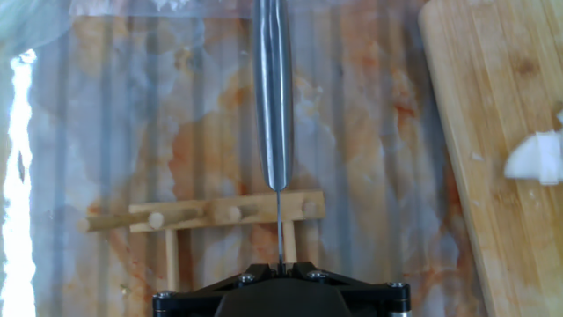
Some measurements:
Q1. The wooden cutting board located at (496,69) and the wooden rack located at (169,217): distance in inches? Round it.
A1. roughly 11 inches

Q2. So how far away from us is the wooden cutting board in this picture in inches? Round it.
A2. 12 inches or so.

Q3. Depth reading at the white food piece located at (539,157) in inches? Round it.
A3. Its depth is about 11 inches.

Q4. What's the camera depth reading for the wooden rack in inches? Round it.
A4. I'd estimate 10 inches.

